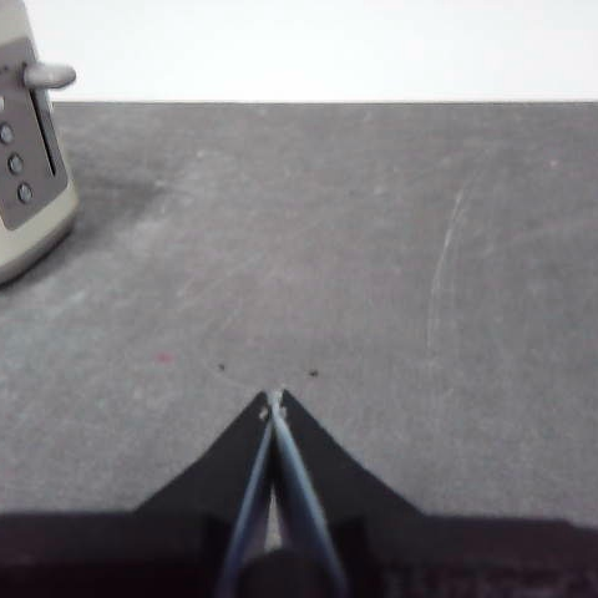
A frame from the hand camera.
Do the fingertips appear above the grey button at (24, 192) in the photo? No
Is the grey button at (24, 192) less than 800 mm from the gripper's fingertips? Yes
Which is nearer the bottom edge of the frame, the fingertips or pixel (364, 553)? Pixel (364, 553)
